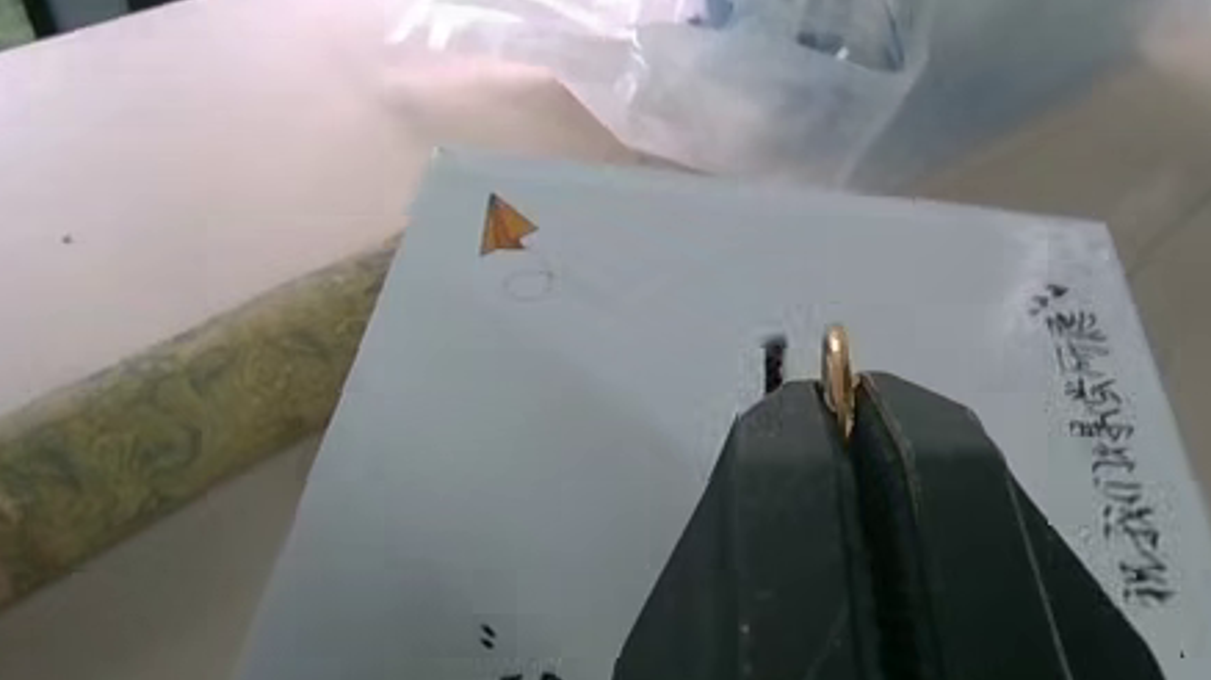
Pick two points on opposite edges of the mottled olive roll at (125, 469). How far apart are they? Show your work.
Physical span ≈ 3.9 cm
Edges: (78, 383), (154, 521)
Span in the image = √((154 - 78)² + (521 - 383)²) = 158 px
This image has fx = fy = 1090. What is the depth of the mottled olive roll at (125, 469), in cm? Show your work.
Distance = focal length · physical span / span in the image = 1090 · 3.9 / 158 = 26.9 cm
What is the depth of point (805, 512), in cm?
7.2
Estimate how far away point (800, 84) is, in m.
0.361
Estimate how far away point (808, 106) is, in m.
0.366
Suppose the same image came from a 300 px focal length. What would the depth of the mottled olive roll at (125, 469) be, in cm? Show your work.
Distance = focal length · physical span / span in the image = 300 · 3.9 / 158 = 7.4 cm
